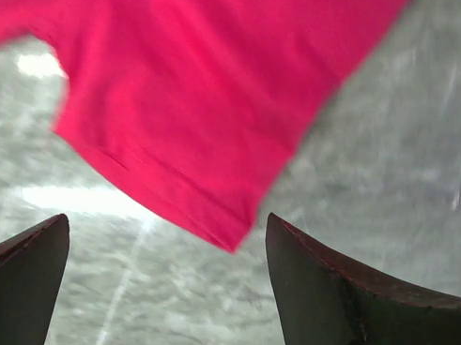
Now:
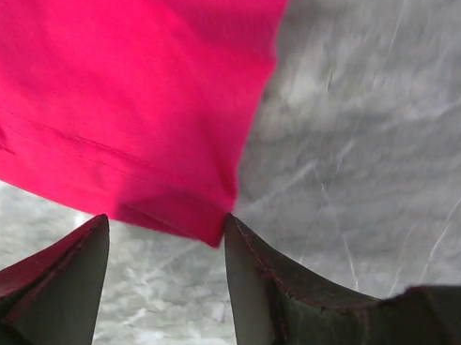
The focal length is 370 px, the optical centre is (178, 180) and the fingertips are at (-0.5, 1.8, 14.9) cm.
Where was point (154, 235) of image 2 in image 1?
[193, 242]
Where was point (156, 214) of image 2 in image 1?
[202, 225]
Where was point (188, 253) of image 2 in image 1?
[213, 258]
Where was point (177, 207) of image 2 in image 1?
[213, 225]
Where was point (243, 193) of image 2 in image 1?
[256, 222]
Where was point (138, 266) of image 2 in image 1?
[178, 263]
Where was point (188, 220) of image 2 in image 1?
[221, 233]
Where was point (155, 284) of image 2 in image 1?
[187, 278]
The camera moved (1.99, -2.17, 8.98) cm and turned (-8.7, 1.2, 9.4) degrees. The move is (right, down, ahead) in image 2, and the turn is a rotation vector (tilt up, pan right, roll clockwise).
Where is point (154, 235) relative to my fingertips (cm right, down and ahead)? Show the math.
In image 1: (193, 242)
Lens distortion: small
With the camera's turn undone = (193, 242) rotated by (8.7, -1.2, -9.4) degrees = (190, 183)
Parallax in y = 183 − 235 = -52 px
Pixels from centre = 183 − 180 = 3 px
Depth = (focal length × move down − pixels from centre × move ahead) ÷ parallax = (370 × (-2.17) − 3 × 8.98) ÷ (-52) = (-802.9 − 26.94) ÷ (-52) = -829.84 ÷ (-52) = 16.0 cm
Right of the camera = (x − centre x) × depth ÷ focal length = (154 − 178) × 16.0 ÷ 370 = -1.0 cm
Down from the camera = (y − centre y) × depth ÷ focal length = (235 − 180) × 16.0 ÷ 370 = 2.4 cm
Offset = (right, down, depth) − fingertips = (-1.0, 2.4, 16.0) − (-0.5, 1.8, 14.9) = (-0.5, 0.6, 1.1) cm
Would closing now pinch that exact spot? maybe
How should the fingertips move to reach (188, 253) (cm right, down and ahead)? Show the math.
In image 1: (213, 258)
Lens distortion: small
With the camera's turn undone = (213, 258) rotated by (8.7, -1.2, -9.4) degrees = (212, 195)
Parallax in y = 195 − 253 = -58 px
Pixels from centre = 195 − 180 = 15 px
Depth = (focal length × move down − pixels from centre × move ahead) ÷ parallax = (370 × (-2.17) − 15 × 8.98) ÷ (-58) = (-802.9 − 134.7) ÷ (-58) = -937.6 ÷ (-58) = 16.2 cm
Right of the camera = (x − centre x) × depth ÷ focal length = (188 − 178) × 16.2 ÷ 370 = 0.4 cm
Down from the camera = (y − centre y) × depth ÷ focal length = (253 − 180) × 16.2 ÷ 370 = 3.2 cm
Offset = (right, down, depth) − fingertips = (0.4, 3.2, 16.2) − (-0.5, 1.8, 14.9) = (0.9, 1.4, 1.3) cm
Would closing now pinch that exact spot? no
